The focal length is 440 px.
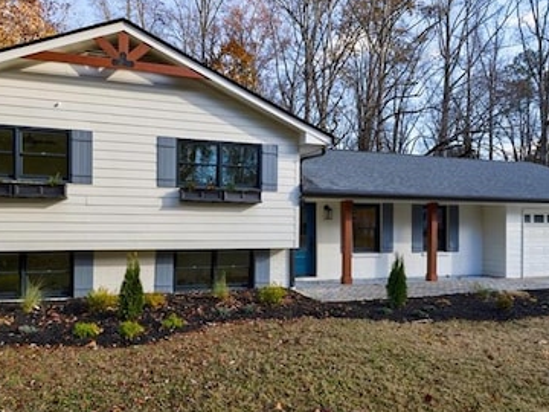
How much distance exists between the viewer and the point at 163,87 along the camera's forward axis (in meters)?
8.91

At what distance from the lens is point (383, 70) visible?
22357mm

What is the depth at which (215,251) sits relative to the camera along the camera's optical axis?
9.63 m

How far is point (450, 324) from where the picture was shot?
24.3 feet

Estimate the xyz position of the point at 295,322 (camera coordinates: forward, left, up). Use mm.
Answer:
(7052, -313, -1914)

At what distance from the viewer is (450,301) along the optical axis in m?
9.10

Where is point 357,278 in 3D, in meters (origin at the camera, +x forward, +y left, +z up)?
(11.97, -2.22, -2.00)

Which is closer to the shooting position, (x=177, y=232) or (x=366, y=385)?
(x=366, y=385)

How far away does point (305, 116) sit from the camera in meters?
22.4

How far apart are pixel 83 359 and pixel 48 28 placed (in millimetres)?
16109

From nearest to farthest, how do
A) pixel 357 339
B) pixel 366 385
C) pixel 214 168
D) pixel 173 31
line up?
pixel 366 385
pixel 357 339
pixel 214 168
pixel 173 31

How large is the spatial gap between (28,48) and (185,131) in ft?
10.3

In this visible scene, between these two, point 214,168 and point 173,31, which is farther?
point 173,31

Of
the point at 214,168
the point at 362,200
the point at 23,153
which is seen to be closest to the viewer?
the point at 23,153

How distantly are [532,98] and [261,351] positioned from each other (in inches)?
1046

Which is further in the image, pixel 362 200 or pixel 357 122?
pixel 357 122

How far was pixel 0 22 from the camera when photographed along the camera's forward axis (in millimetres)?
15761

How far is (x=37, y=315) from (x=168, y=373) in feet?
11.1

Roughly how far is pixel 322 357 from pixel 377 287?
19.3ft

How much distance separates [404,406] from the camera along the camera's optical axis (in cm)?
403

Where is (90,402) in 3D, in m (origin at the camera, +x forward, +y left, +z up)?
(3.91, 1.74, -1.85)

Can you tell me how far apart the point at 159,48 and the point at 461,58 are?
20.5m

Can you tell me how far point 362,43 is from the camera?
2252cm
